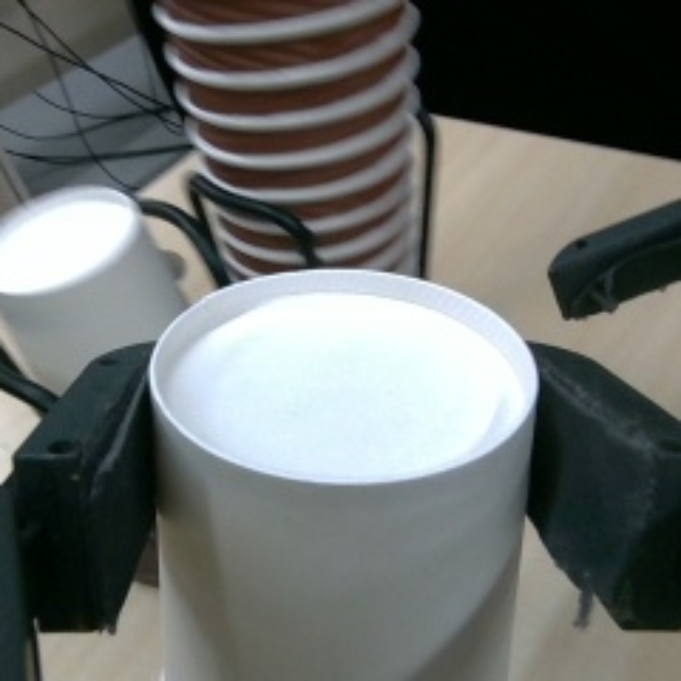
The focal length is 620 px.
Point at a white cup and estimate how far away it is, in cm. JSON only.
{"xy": [66, 262], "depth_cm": 18.3}
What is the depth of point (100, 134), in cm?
190.6
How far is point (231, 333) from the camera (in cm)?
10.3
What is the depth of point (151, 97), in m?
1.796
